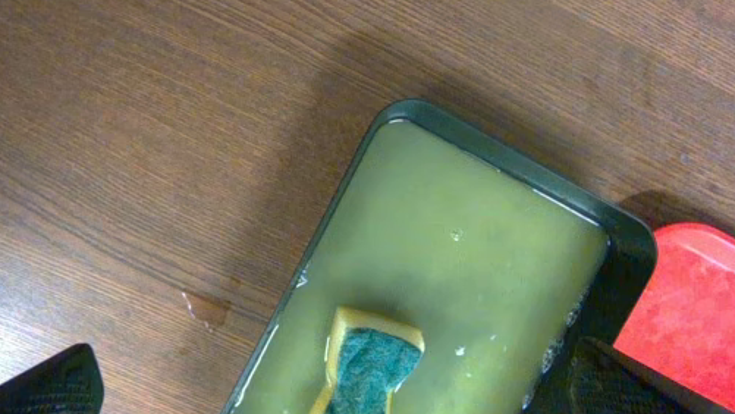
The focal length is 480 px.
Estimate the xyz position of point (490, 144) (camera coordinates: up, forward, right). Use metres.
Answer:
(0.036, 0.282, 0.071)

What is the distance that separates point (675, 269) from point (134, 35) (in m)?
0.384

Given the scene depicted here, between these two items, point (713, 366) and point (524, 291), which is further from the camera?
point (713, 366)

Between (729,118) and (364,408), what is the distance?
0.309 meters

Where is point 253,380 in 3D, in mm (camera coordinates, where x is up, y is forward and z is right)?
(-111, 302, -74)

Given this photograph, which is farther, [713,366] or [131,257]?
[713,366]

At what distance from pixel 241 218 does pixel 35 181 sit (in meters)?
0.128

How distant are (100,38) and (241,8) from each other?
8.8 cm

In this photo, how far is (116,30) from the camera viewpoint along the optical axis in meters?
0.280

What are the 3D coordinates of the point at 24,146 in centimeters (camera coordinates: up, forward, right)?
(3.7, 27.8, -21.1)

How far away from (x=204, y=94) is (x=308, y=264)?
0.125m

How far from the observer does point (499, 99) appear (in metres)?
0.312

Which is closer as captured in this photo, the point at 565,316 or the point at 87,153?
the point at 87,153

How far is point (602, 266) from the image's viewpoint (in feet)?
1.056

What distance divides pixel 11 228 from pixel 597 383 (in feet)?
1.069

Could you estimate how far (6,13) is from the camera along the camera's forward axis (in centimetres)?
27.1

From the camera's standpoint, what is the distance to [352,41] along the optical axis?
298 mm

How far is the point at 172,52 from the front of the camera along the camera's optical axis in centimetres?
28.5

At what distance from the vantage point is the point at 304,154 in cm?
29.9

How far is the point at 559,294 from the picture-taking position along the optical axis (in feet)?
1.060

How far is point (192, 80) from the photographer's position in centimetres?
28.8
